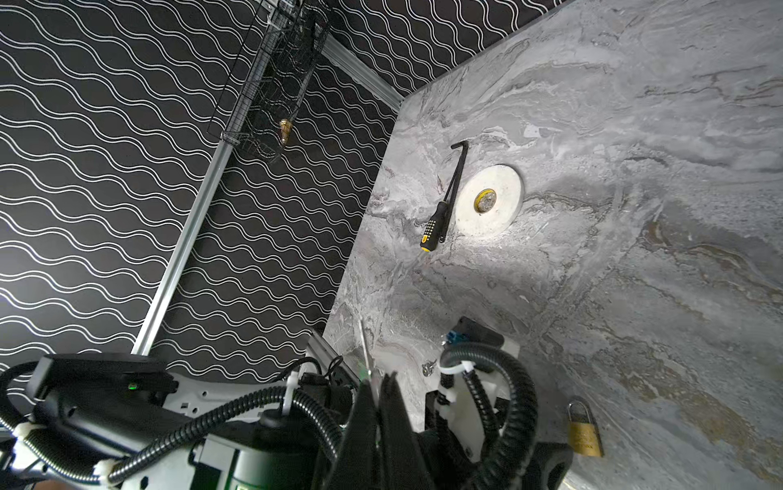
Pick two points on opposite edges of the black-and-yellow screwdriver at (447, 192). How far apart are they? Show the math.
Physical span ≈ 22.4 cm
Endpoints: (429, 251), (464, 140)
Apparent span = √((464 − 429)² + (251 − 140)²) = 116 px
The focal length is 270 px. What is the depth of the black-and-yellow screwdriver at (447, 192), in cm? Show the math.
Depth = focal length × physical span / apparent span = 270 × 22.4 / 116 = 52.1 cm
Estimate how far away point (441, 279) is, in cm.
47.8
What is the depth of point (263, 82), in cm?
69.9
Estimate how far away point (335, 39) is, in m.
0.774
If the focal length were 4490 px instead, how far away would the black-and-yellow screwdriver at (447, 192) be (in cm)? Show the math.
Depth = focal length × physical span / apparent span = 4490 × 22.4 / 116 = 867.0 cm
